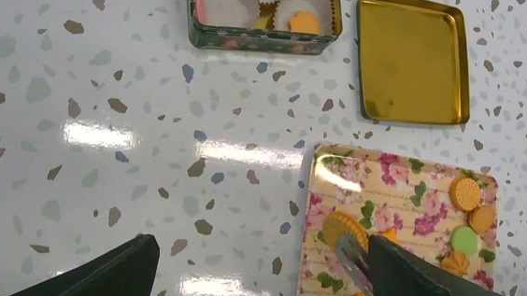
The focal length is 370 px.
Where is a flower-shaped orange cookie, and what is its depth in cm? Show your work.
Location: (457, 264)
Edges: (446, 257), (467, 268)
Span in pixels = sqrt((467 - 446)**2 + (268 - 257)**2) = 24 px
True span ~ 3.1 cm
Distance = focal length * true span / span in pixels = 370 * 3.1 / 24 = 47.8 cm
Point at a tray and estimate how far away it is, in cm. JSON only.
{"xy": [413, 61], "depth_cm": 51.2}
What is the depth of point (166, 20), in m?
0.409
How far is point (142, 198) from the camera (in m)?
0.390
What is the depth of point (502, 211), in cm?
54.7
